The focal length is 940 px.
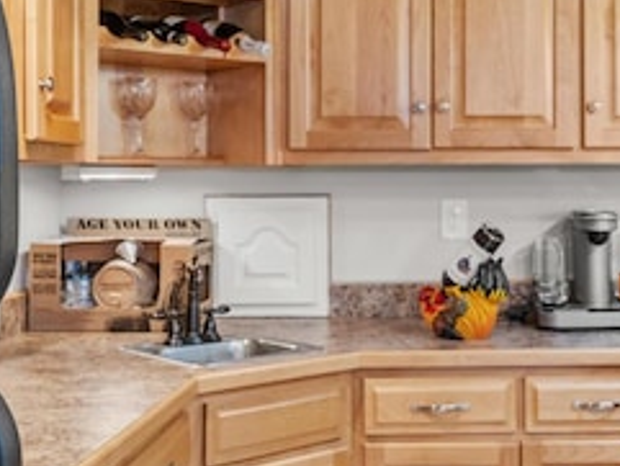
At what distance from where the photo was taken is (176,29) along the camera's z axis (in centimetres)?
265

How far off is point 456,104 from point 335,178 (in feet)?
1.75

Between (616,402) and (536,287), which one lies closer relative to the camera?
(616,402)

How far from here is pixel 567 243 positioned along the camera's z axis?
289 cm

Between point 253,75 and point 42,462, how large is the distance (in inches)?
61.4

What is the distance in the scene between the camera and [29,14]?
2138 mm

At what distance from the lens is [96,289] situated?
2.67 metres

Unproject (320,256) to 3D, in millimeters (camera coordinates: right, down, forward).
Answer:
(41, 72, 2990)

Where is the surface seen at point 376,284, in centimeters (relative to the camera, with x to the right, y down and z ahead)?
(22, 16, 299)

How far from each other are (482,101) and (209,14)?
87 cm

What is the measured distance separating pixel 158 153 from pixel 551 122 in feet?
3.79

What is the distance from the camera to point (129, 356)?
231 centimetres

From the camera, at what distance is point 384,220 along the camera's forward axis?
9.83 feet

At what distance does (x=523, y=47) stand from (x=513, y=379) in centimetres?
95

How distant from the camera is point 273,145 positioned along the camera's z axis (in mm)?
2717

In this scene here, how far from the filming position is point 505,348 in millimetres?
2341

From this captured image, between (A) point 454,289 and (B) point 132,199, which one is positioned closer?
(A) point 454,289

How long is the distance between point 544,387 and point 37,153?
52.5 inches

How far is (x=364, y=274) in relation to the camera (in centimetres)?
300

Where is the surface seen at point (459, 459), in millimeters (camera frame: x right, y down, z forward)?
(376, 564, 2320)
